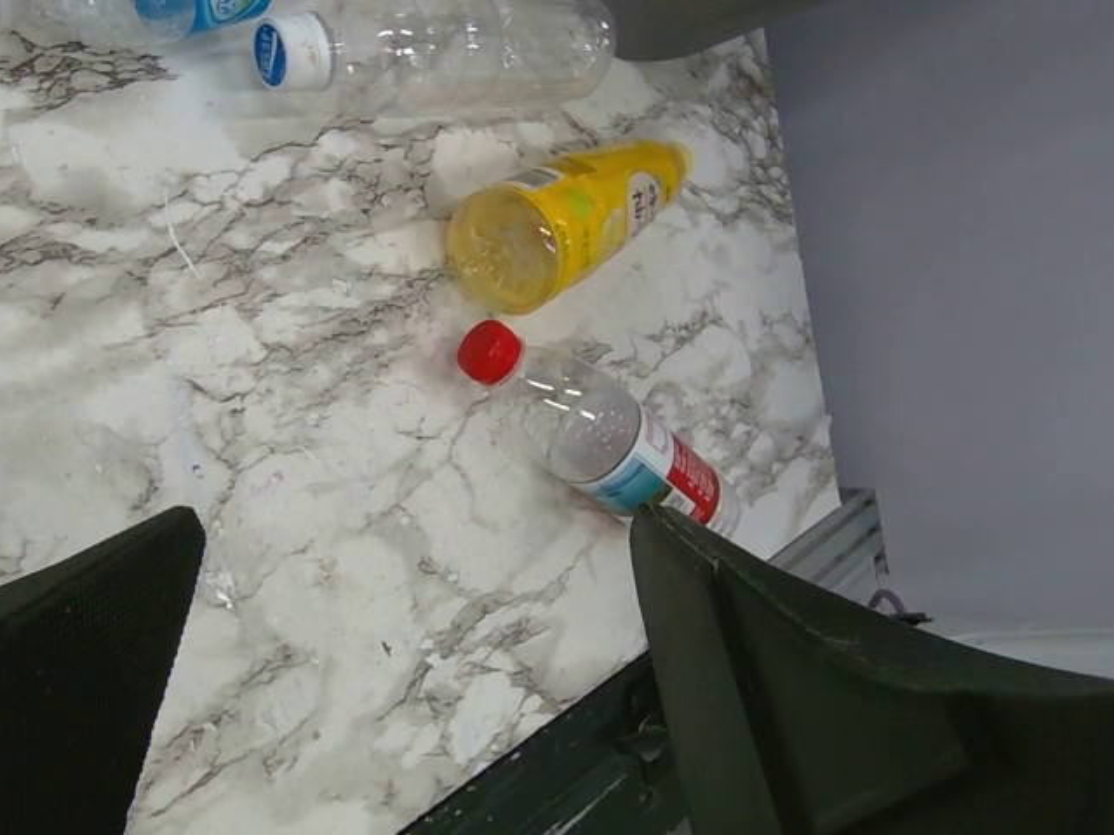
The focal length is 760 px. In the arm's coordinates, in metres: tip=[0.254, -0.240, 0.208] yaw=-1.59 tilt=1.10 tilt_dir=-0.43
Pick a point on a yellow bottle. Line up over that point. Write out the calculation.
Yellow bottle: pixel (538, 227)
Where the gripper would land: (120, 502)
Offset right in the picture: about 0.171 m
Offset up in the picture: about 0.133 m
Picture right, in the arm's axes = (cos(yaw), sin(yaw)) = (cos(-1.59), sin(-1.59)) = (-0.019, -1.000)
Picture up, in the arm's axes = (-sin(yaw), cos(yaw)) = (1.000, -0.019)
Move = offset right * picture right + offset up * picture up = 0.171 * (-0.019, -1.000) + 0.133 * (1.000, -0.019) = (0.130, -0.174) m
Target = tip + move = (0.254, -0.240) + (0.130, -0.174) = (0.384, -0.414) m
Length of the move = sqrt(0.130^2 + (-0.174)^2) = 0.217 m
Already lined up (within 0.02 m)? 0.217 >= 0.02, so no
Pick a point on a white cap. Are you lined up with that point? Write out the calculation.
White cap: pixel (293, 39)
Where the gripper would land: (120, 502)
Offset right in the picture: about 0.048 m
Offset up in the picture: about 0.193 m
Picture right, in the arm's axes = (cos(yaw), sin(yaw)) = (cos(-1.59), sin(-1.59)) = (-0.019, -1.000)
Picture up, in the arm's axes = (-sin(yaw), cos(yaw)) = (1.000, -0.019)
Move = offset right * picture right + offset up * picture up = 0.048 * (-0.019, -1.000) + 0.193 * (1.000, -0.019) = (0.192, -0.052) m
Target = tip + move = (0.254, -0.240) + (0.192, -0.052) = (0.446, -0.292) m
Length of the move = sqrt(0.192^2 + (-0.052)^2) = 0.199 m
Lined up (within 0.02 m)? 0.199 >= 0.02, so no
